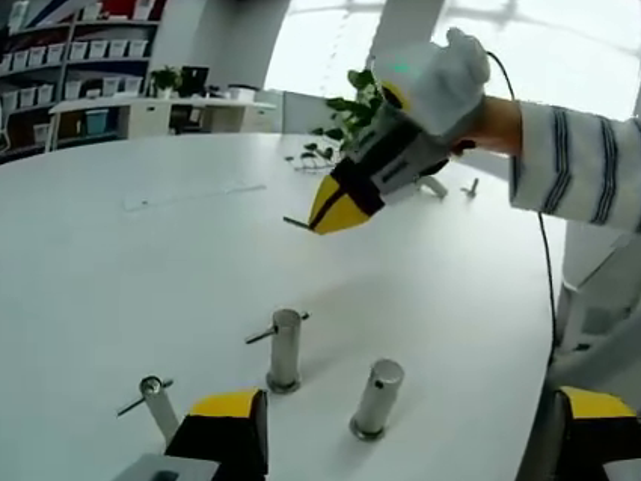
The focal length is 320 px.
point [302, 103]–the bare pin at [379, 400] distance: 147.2cm
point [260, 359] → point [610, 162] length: 33.3cm
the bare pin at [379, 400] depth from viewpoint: 17.1cm
